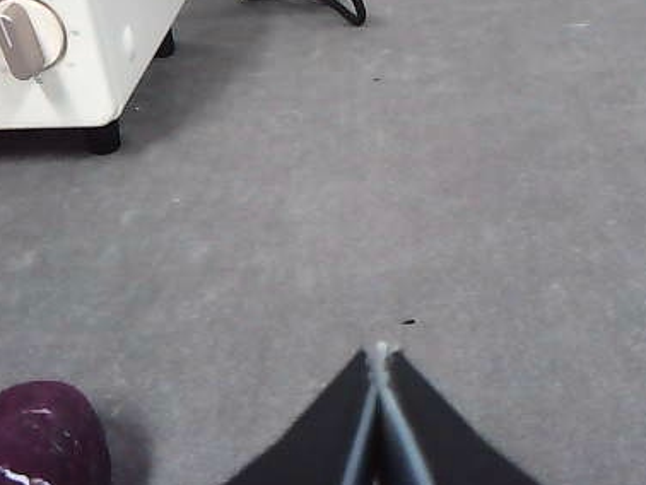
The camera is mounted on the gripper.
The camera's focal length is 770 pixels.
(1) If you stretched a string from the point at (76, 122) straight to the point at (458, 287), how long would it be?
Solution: 21.9cm or so.
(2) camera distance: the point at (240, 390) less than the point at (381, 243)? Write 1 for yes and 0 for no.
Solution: 1
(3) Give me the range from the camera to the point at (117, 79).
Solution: 41.7cm from the camera.
